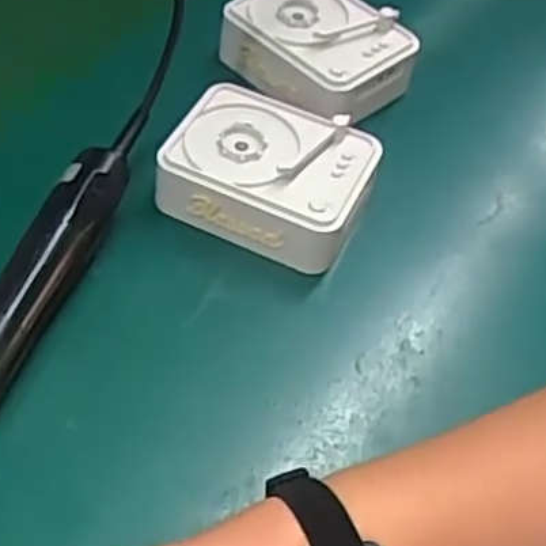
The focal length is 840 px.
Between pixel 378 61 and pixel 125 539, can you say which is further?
pixel 378 61

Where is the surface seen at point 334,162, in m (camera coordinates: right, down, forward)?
(0.038, -0.070, 0.544)

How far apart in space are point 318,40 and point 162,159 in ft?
0.54

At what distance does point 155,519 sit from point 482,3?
937 mm

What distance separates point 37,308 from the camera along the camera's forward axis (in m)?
0.47

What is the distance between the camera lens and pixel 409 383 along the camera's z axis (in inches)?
19.81

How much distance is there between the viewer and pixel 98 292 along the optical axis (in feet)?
1.69

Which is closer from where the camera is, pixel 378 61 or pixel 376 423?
pixel 376 423

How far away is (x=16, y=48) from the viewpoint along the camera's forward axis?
795mm

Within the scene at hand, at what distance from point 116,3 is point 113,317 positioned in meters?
0.41

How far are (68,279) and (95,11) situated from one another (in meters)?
0.41

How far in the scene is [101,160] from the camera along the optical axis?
51.7 centimetres

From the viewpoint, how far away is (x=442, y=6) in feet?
3.71

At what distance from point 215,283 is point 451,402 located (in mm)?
160

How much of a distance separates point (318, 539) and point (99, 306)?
8.65 inches

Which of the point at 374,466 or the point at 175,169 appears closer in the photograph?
the point at 374,466

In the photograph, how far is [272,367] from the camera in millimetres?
500

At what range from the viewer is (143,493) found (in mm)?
446

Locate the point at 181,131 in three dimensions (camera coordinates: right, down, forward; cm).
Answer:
(-6.0, -9.2, 54.7)

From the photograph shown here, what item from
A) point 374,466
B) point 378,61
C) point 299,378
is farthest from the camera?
point 378,61

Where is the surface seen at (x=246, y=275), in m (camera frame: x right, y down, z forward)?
(-0.017, 0.002, 0.540)

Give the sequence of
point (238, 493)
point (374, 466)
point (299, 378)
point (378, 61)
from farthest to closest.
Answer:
point (378, 61) → point (299, 378) → point (238, 493) → point (374, 466)

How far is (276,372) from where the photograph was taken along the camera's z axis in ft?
1.63
